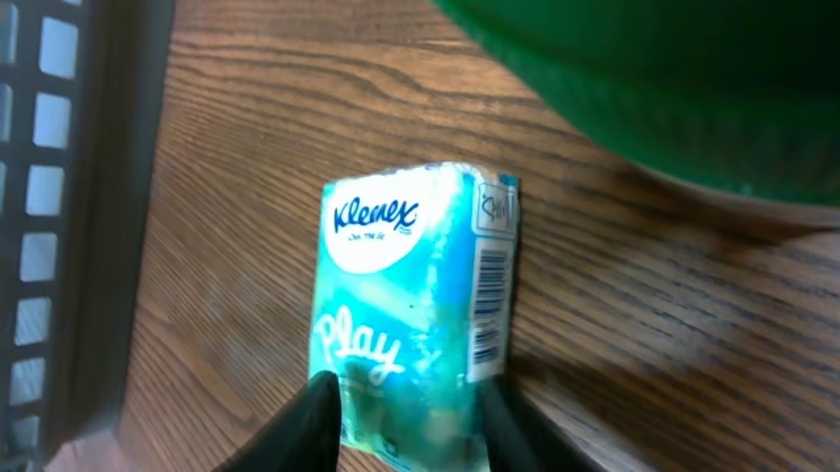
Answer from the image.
<question>Would moving the gripper 30 millimetres in its pointing direction leave it still before the teal packet located at column 418, row 236? Return a boolean.</question>
<answer>false</answer>
<question>From the jaws, how far left or right is the green-lidded jar located at column 751, row 148? I need it in mm. No need to be exact. Leave out the unit. Count left as positive.</question>
<answer>-57</answer>
<question>Identify whether the end effector should move up or down in the wrist image to point at the teal packet located at column 418, row 236.</question>
<answer>up</answer>
<question>Teleop check: in the wrist view, should I jog up or down to line up with the green-lidded jar located at column 751, row 148, and how far? I need it in mm. No need to be exact. Leave out the unit. Count down as positive.</question>
<answer>-55</answer>
